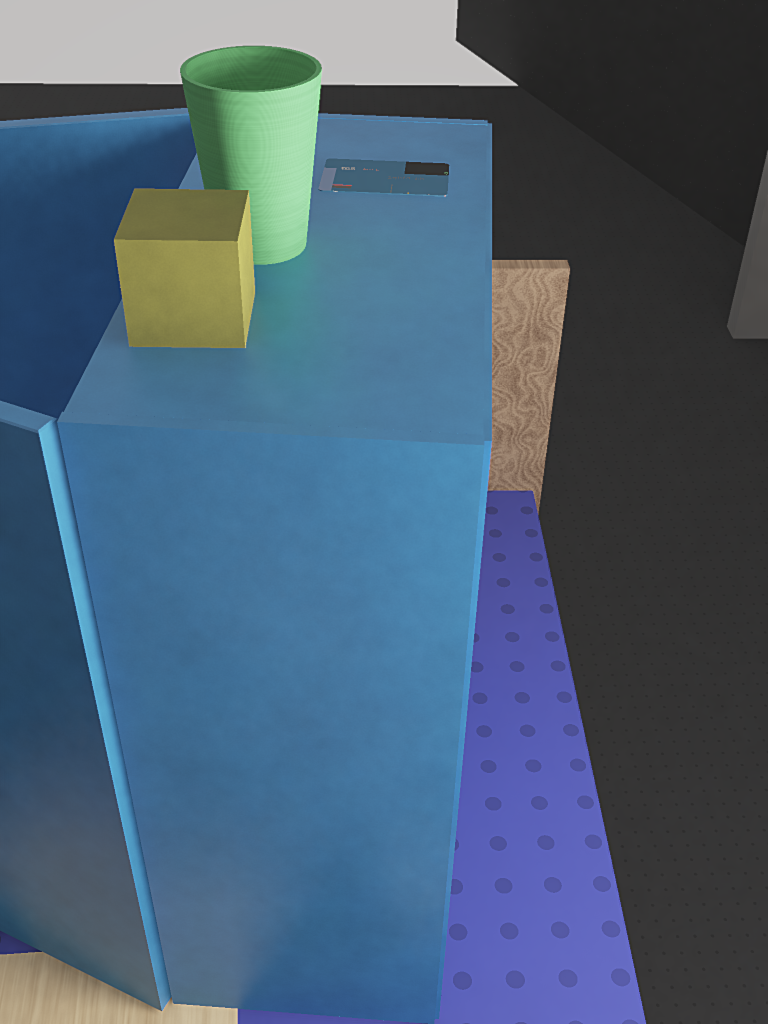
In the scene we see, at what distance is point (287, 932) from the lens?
0.825m

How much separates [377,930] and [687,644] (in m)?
1.518

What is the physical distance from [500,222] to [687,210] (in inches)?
24.68

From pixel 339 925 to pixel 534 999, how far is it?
0.202 metres

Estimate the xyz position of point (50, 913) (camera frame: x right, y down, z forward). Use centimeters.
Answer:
(-25.5, 30.7, 87.8)

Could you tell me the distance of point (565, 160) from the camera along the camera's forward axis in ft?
13.271

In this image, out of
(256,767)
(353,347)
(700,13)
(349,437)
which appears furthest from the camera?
(700,13)

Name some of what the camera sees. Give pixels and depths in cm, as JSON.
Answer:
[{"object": "cube", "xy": [186, 268], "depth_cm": 57.9}]

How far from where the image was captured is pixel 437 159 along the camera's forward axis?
0.810 metres

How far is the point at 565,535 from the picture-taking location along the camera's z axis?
2.459 meters

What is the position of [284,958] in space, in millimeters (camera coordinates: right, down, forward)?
(-73, 329, 847)

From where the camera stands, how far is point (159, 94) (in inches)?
176.91

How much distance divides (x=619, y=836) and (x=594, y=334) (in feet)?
5.290

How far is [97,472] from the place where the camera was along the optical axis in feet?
1.872

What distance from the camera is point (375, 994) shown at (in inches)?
34.27

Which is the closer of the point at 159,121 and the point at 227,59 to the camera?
the point at 227,59

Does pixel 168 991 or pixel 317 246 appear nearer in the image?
pixel 317 246

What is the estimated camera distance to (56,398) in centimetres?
99.4
